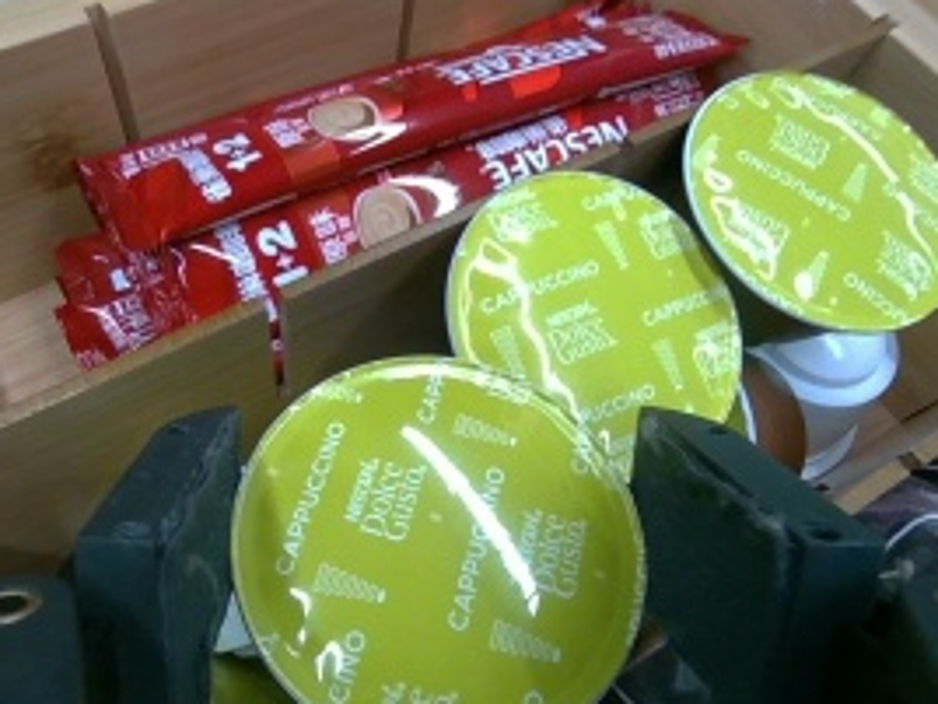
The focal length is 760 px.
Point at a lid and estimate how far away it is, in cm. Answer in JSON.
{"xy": [439, 544], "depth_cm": 9.5}
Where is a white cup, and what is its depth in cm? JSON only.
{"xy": [838, 366], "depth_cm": 15.7}
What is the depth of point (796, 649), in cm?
6.6
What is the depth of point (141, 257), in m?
0.149
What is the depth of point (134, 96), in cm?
15.6
